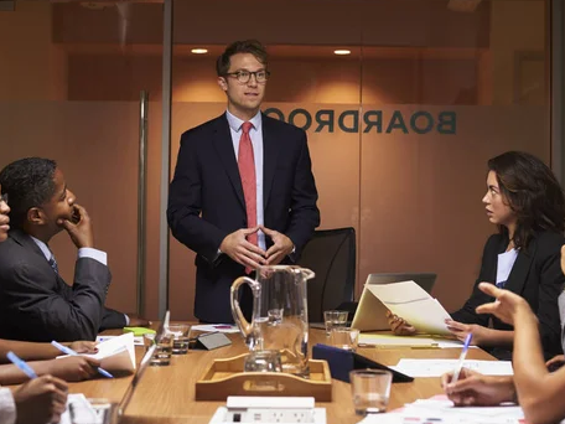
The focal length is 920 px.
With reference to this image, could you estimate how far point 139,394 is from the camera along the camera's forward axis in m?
2.05

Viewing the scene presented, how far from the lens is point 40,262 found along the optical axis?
281cm

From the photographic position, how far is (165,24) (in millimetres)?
5511

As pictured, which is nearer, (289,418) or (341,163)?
(289,418)

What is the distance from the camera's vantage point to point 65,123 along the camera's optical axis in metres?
5.53

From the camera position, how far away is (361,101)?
552 centimetres

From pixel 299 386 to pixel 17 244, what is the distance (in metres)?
1.27

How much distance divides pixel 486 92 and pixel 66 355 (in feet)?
12.3

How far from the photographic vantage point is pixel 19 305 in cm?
274

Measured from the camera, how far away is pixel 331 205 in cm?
552

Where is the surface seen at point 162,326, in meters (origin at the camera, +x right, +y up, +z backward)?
(-0.32, -0.31, -2.47)

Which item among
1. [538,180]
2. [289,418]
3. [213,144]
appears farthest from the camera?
[213,144]

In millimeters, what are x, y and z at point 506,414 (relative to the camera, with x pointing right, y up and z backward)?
(441, -399, -1808)

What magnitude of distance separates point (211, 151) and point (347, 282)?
0.87 meters

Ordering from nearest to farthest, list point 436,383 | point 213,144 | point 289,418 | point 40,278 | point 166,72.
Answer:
point 289,418
point 436,383
point 40,278
point 213,144
point 166,72

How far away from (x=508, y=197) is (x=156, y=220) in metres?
2.55

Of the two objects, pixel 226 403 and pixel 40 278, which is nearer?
pixel 226 403

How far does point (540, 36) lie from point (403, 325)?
3.03 m

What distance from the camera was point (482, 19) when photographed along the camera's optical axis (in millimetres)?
5557

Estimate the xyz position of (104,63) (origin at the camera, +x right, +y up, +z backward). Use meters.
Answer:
(-1.07, 0.89, -5.55)

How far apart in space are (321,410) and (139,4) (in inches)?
164

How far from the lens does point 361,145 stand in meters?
5.52
